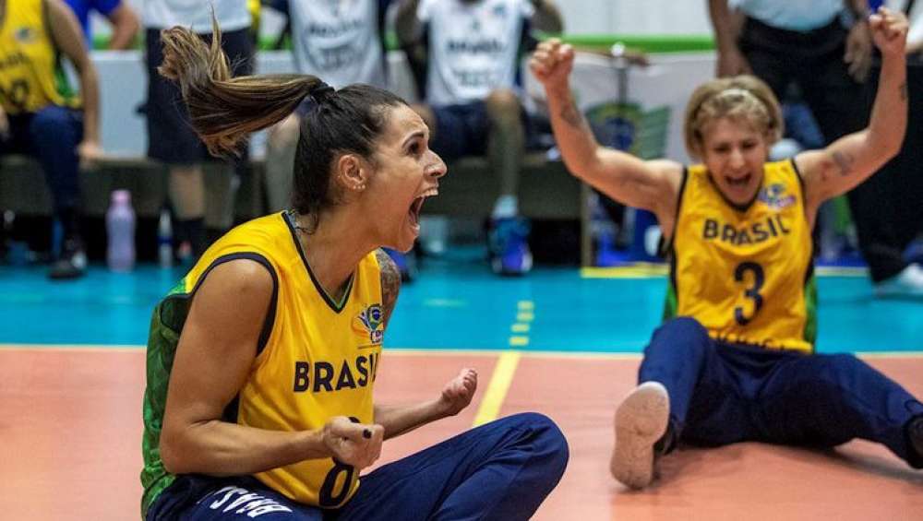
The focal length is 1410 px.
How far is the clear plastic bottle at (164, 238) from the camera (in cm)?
903.9
